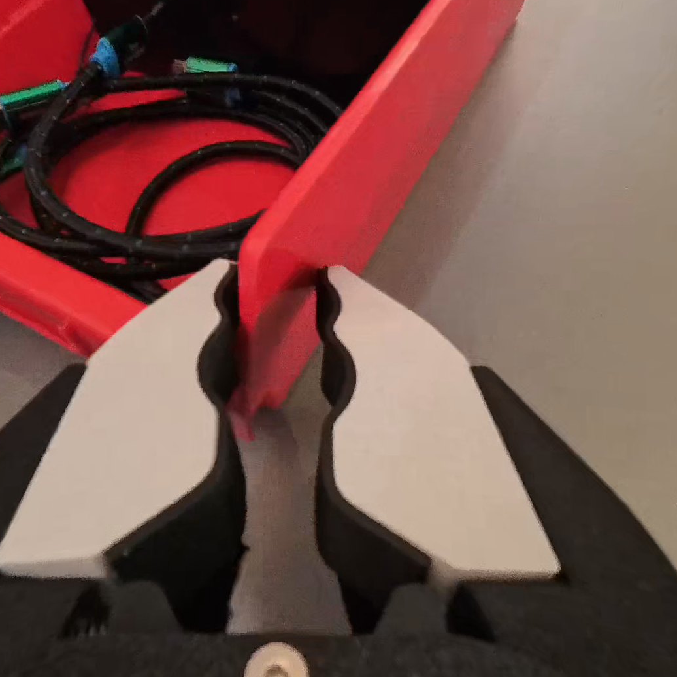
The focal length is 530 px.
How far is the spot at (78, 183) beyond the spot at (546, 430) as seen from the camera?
5.9 inches.
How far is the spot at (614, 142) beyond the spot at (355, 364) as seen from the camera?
6.0 inches.
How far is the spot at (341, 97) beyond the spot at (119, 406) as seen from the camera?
5.9 inches.
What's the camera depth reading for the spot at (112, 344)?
Depth: 3.7 inches.
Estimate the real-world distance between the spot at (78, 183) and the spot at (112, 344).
7.1 inches or so.
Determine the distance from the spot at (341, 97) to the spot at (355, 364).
It comes to 7.0 inches.
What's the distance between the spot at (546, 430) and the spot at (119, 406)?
Straight line: 2.6 inches.
